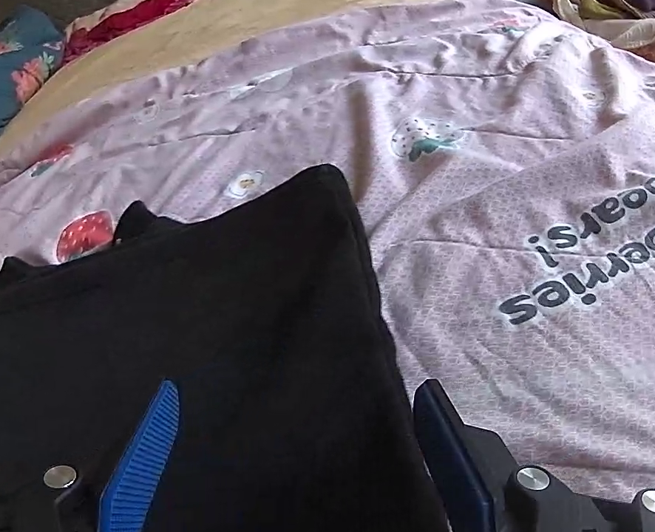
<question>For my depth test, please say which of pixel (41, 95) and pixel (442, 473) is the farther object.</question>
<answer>Pixel (41, 95)</answer>
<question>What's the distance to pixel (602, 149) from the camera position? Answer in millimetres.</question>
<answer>245 millimeters</answer>
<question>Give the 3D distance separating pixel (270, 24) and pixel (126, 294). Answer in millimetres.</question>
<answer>671 millimeters</answer>
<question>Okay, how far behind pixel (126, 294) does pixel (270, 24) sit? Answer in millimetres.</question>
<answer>493 millimeters</answer>
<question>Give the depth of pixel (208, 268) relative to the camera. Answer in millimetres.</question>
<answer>241 millimeters</answer>
